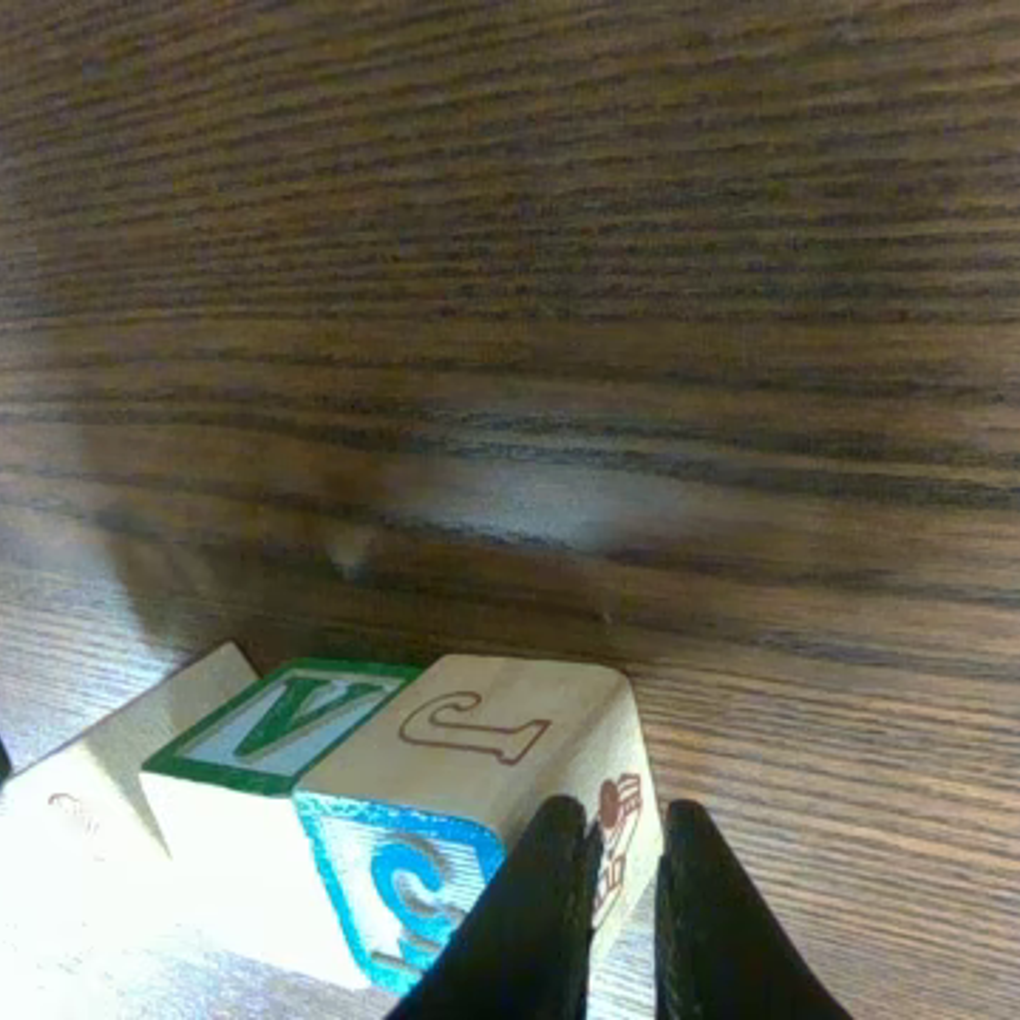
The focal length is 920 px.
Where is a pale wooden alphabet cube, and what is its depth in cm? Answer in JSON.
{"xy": [358, 783], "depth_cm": 10.3}
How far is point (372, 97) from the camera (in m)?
0.10
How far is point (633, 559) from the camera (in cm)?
10.9
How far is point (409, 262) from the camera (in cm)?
10.7
